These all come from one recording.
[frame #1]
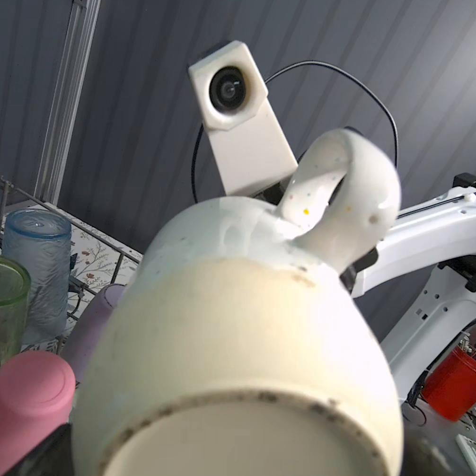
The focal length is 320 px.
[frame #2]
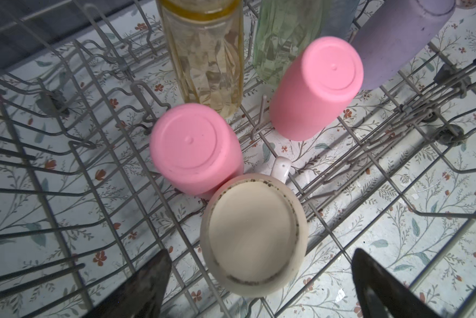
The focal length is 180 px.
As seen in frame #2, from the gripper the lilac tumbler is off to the right.
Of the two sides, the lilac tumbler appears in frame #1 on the left.
